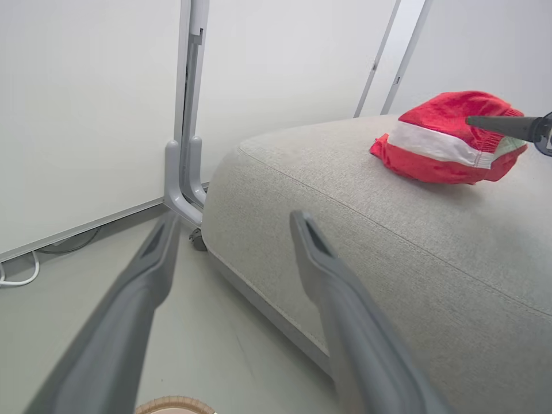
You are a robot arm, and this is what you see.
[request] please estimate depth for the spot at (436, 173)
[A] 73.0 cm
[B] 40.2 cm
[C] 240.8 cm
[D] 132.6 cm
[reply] [B] 40.2 cm
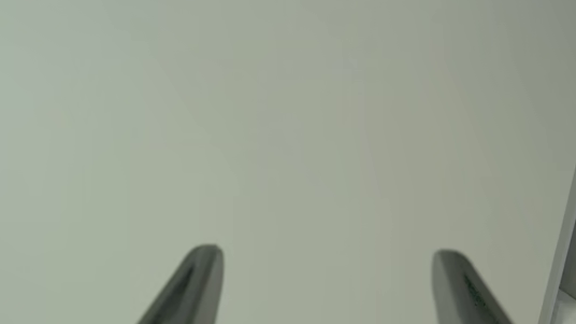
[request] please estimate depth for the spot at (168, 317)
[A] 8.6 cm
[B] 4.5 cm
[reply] [A] 8.6 cm
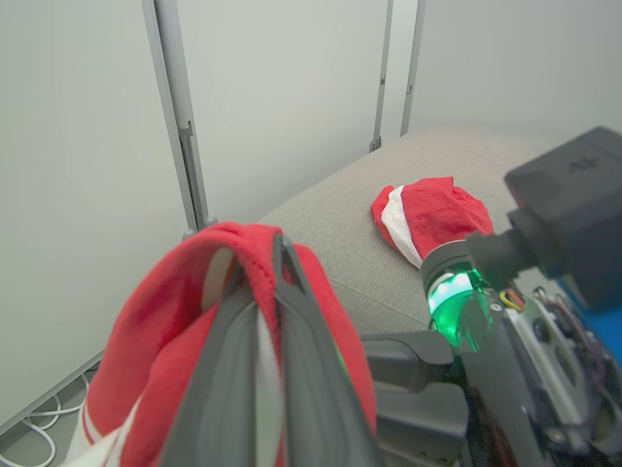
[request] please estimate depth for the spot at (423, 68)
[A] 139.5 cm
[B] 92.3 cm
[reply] [A] 139.5 cm
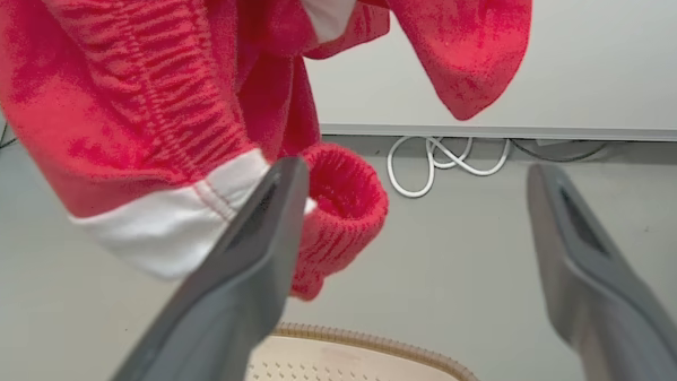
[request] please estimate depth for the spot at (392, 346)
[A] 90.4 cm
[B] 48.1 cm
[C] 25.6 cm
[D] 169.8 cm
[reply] [B] 48.1 cm
